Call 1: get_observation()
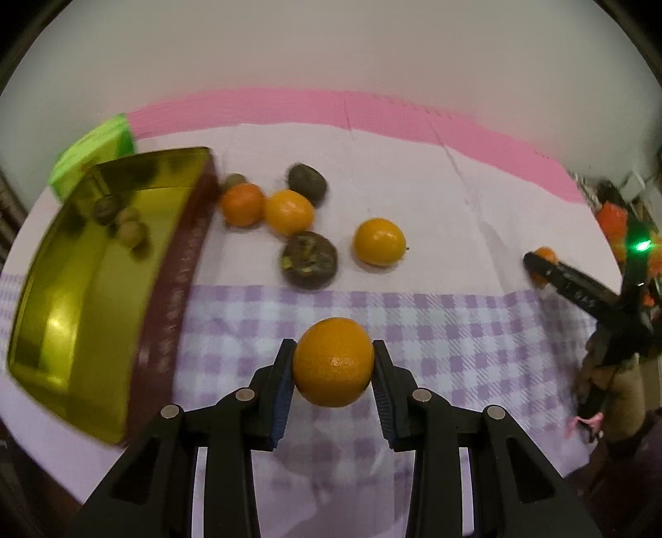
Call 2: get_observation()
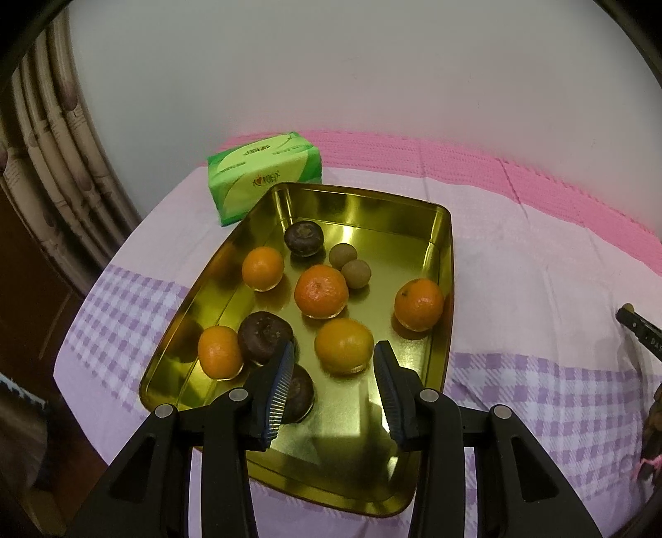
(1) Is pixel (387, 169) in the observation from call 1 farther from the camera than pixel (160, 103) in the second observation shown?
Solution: no
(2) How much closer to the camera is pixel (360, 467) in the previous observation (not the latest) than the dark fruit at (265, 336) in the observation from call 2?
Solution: 0.041m
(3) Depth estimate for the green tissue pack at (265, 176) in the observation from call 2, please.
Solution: 0.268m
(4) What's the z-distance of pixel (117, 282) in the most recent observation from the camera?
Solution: 0.251m
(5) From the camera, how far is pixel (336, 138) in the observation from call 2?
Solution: 0.428m
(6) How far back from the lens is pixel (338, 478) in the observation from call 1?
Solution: 0.122m
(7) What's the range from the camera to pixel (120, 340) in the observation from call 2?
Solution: 0.199m
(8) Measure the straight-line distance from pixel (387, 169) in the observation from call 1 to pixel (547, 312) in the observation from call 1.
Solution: 0.237m
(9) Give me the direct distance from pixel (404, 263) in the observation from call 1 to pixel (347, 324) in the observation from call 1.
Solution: 0.117m
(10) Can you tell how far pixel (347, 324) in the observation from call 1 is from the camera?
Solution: 0.107m
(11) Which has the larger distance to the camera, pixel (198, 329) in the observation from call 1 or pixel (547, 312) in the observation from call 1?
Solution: pixel (547, 312) in the observation from call 1
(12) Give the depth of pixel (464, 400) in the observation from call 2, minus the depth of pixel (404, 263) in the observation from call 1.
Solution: -0.053m
